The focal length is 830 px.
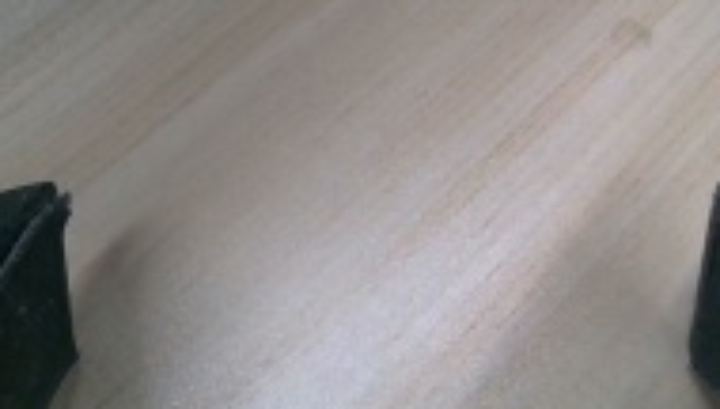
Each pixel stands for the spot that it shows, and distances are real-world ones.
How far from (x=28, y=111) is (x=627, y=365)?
0.291 ft

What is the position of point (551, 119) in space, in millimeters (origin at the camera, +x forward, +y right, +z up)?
(122, 28, 12)

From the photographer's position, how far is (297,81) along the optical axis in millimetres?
122

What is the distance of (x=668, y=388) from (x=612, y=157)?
0.108 feet

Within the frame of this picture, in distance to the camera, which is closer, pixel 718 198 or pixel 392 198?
pixel 718 198

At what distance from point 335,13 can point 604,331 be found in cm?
6.2

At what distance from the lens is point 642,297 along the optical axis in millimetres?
109

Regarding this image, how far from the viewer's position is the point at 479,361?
104 millimetres

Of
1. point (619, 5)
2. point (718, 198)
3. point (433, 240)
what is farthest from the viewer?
point (619, 5)

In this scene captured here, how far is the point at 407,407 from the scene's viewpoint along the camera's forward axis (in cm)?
10.1

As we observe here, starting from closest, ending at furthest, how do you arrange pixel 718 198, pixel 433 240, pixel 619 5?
pixel 718 198, pixel 433 240, pixel 619 5

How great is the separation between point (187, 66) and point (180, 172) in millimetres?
18

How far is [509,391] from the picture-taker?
103mm

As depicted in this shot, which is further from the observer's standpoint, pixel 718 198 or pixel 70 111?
pixel 70 111

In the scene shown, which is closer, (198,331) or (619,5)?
(198,331)

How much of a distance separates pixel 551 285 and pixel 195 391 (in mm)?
48

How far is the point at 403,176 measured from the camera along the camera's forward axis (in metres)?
0.116

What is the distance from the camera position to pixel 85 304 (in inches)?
4.12

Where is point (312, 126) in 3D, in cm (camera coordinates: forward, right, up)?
(11.9, -0.7, 1.1)

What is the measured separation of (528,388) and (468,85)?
4.5 centimetres

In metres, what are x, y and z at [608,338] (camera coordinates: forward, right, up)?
(0.107, 0.031, -0.017)

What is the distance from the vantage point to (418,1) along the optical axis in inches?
5.14

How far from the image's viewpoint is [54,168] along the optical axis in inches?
4.45
